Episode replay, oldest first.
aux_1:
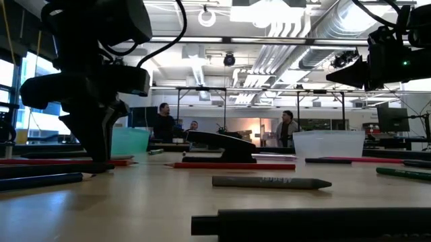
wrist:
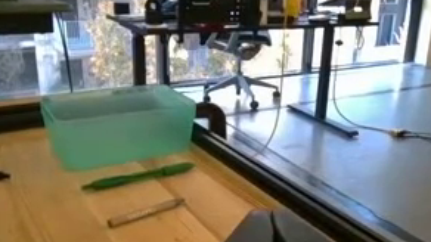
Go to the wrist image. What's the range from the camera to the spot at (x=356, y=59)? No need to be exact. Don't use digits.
Five hundred twenty-seven centimetres
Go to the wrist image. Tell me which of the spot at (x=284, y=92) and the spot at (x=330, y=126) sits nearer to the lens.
The spot at (x=330, y=126)
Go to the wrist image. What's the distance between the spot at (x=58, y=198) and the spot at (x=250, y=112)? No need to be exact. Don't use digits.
Three hundred twenty-five centimetres
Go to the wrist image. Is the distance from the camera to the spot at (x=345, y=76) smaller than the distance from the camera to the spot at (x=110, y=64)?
No
